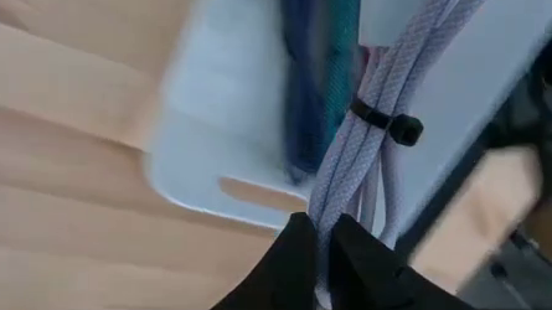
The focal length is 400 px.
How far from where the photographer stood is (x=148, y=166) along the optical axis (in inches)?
9.70

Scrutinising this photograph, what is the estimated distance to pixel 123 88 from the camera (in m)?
0.219

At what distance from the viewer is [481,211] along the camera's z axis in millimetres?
334

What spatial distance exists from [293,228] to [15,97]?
0.185 meters

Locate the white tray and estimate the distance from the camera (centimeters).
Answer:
(215, 134), 24.5 centimeters

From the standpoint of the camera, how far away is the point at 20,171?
0.229 meters

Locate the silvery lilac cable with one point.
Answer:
[386,97]

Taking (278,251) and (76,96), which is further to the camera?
(76,96)

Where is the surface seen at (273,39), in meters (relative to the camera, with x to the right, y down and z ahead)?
(-0.001, -0.064, 0.223)

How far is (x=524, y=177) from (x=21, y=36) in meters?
0.362

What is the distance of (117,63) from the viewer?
0.694ft

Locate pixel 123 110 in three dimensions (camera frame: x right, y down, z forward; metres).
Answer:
(-0.085, -0.024, 0.225)

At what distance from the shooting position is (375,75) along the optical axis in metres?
0.096

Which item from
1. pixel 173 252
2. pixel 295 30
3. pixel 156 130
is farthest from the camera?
pixel 173 252

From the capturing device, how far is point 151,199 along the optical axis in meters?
0.259

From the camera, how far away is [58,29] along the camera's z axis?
0.646 ft

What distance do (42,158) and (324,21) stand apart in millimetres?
172

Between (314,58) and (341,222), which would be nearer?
(341,222)

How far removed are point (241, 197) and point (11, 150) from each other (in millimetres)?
136
